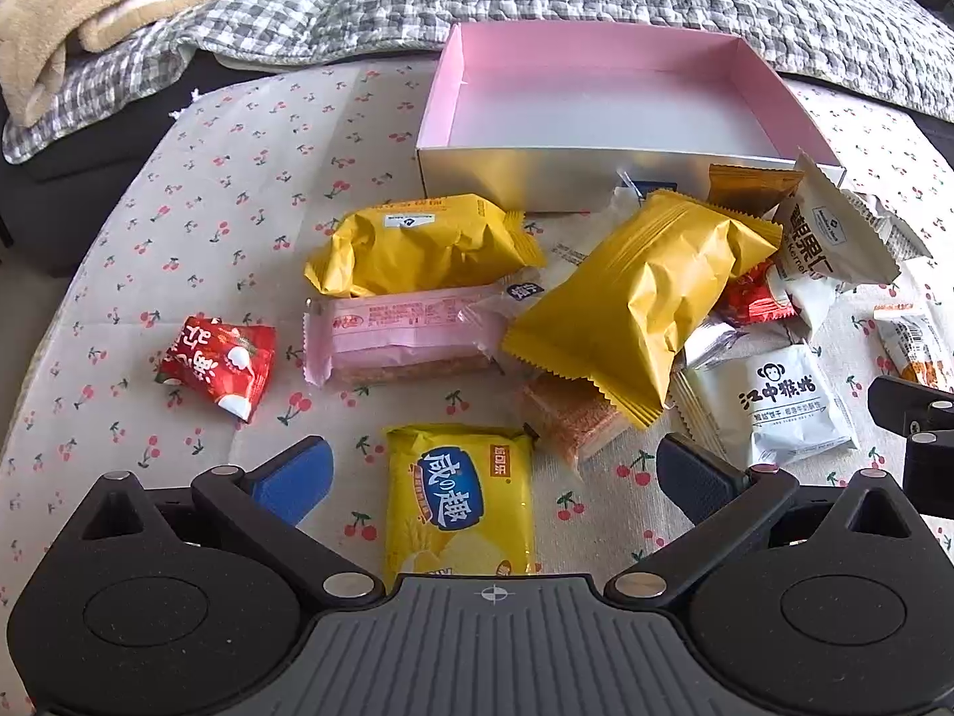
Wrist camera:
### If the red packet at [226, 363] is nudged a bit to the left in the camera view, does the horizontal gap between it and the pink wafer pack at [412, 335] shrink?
No

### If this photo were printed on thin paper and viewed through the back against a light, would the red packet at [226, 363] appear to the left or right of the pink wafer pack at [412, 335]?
Right

